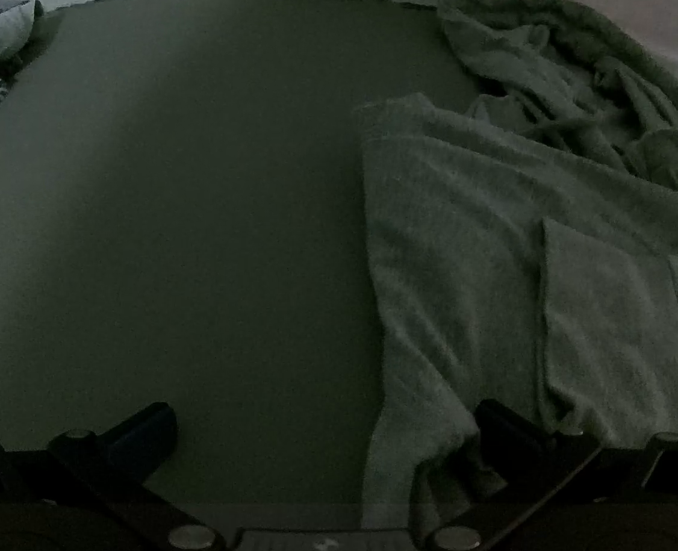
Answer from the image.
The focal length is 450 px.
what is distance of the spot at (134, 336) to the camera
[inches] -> about 6.4 in
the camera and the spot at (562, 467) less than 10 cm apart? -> yes
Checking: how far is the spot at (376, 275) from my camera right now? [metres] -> about 0.161 m
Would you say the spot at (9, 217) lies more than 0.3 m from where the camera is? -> no
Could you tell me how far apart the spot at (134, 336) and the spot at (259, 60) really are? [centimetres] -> about 20.9 cm
